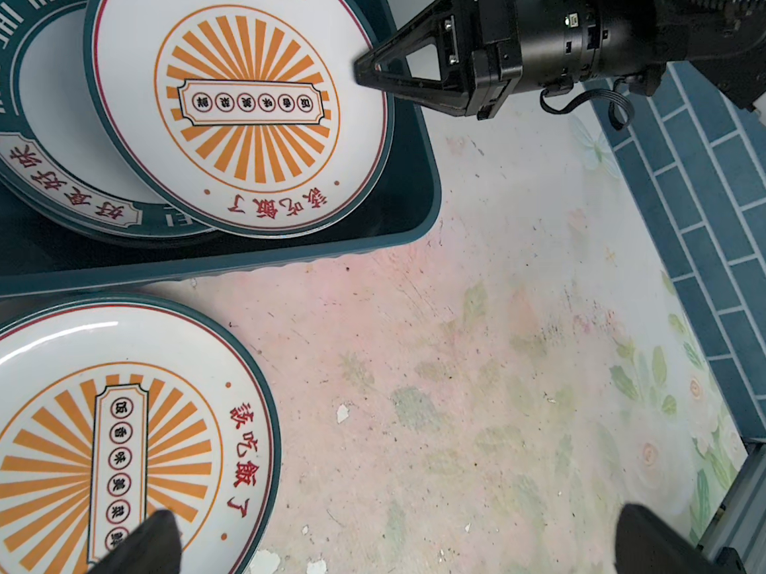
Suppose the green-rimmed plate near column 13, row 41 moved straight down the image without any sideways drift. Would it end up in the right half of the frame? no
If the glossy round plate near column 225, row 36 were knocked straight sideways toward the farther of the photo's left and right edges, which edge would it head for, right or left? right
For a grab at the centre of this view, which way would the grab be too far relative to the glossy round plate near column 225, row 36, right or left? right
